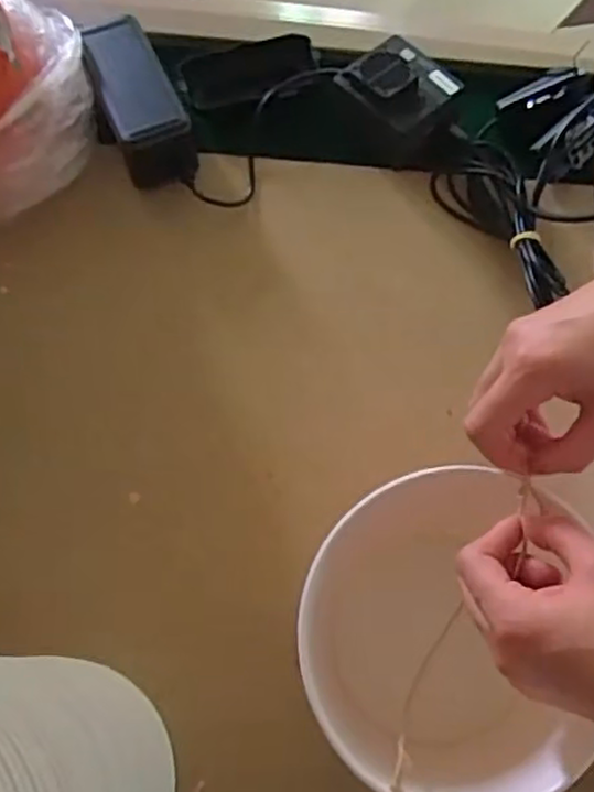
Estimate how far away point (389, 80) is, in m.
0.574
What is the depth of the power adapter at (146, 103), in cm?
58.3
